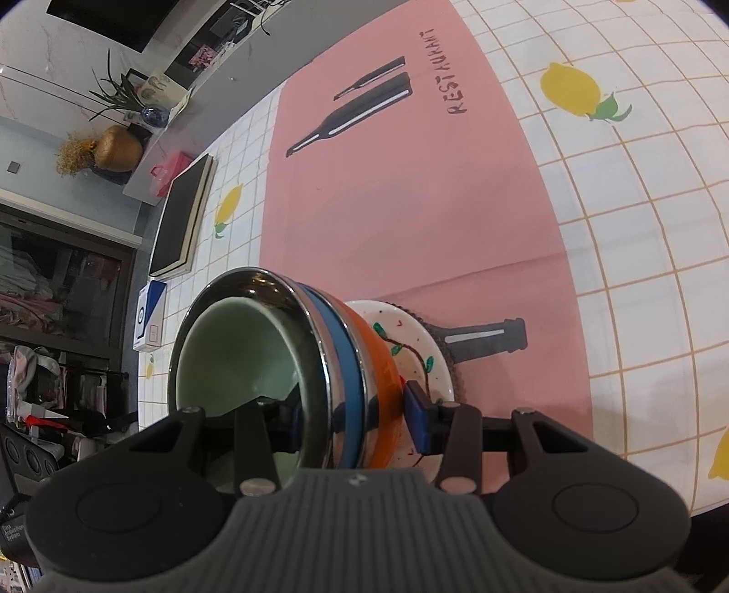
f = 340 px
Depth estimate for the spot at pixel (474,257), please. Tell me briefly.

The camera is 217 millimetres from the spot at pixel (474,257).

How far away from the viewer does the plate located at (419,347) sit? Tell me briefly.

I'd estimate 201 millimetres.

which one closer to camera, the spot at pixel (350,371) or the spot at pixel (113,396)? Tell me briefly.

That would be the spot at pixel (350,371).

